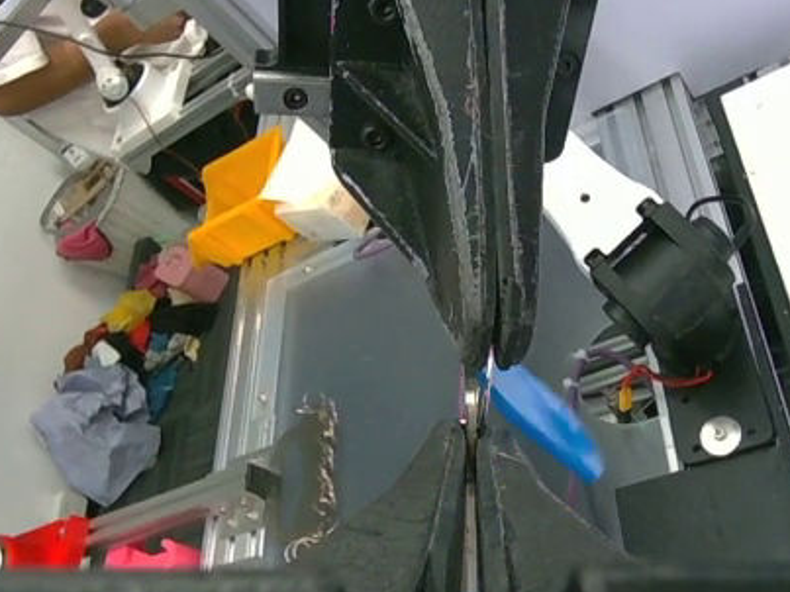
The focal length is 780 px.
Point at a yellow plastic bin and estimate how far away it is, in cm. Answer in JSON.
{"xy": [240, 228], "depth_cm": 94.8}
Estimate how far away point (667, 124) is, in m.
0.723
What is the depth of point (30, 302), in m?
2.442
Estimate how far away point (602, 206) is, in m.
0.496
